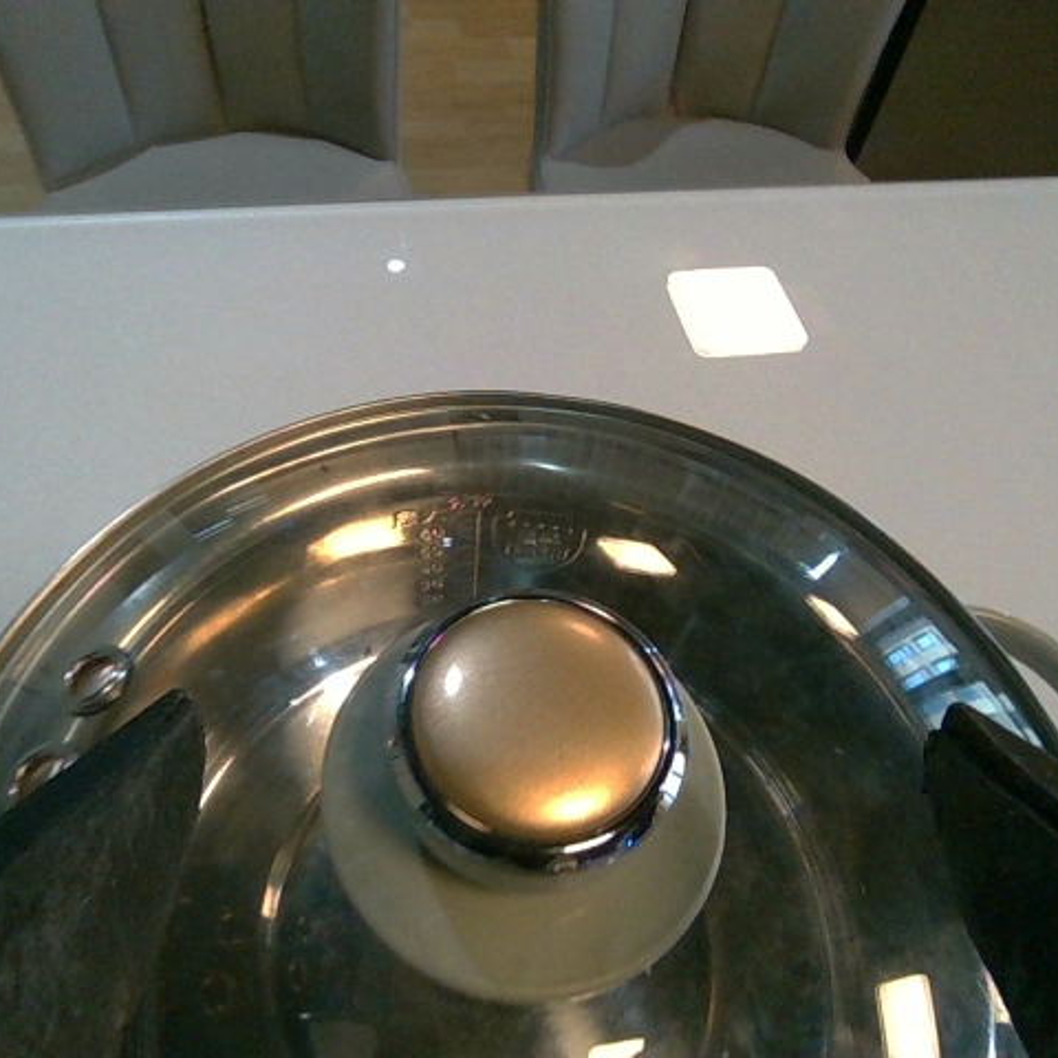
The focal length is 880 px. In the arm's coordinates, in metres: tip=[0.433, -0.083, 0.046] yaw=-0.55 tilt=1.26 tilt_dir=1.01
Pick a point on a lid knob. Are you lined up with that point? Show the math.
Lid knob: pixel (538, 761)
Spot straight below the gripper: (539, 805)
Gap right in the image ~ 0.000 m
Gap up in the image ~ 0.006 m
Image right, in the arm's axes = (cos(yaw), sin(yaw)) = (cos(-0.55), sin(-0.55)) = (0.853, -0.523)
Image up, in the arm's axes = (-sin(yaw), cos(yaw)) = (0.523, 0.853)
Move = gap right * image right + gap up * image up = 0.000 * (0.853, -0.523) + 0.006 * (0.523, 0.853) = (0.003, 0.005) m
New position = tip + move = (0.433, -0.083) + (0.003, 0.005) = (0.436, -0.078) m
Distance to move = sqrt(0.003**2 + 0.005**2) = 0.006 m
Lined up (within 0.02 m)? 0.006 < 0.02, so yes
